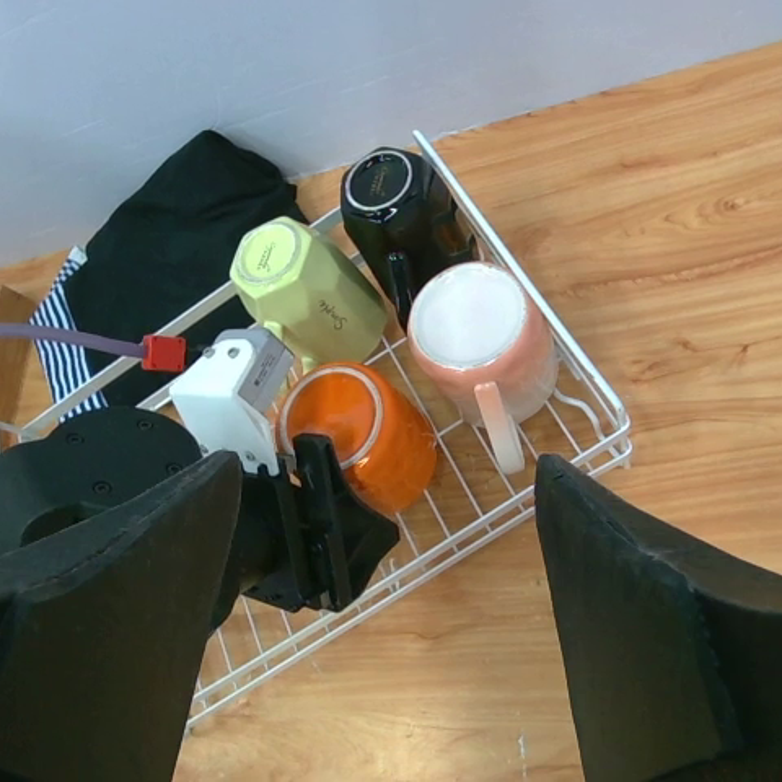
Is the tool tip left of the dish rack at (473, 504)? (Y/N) Y
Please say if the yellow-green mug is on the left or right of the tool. left
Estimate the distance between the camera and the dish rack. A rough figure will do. 0.47 metres
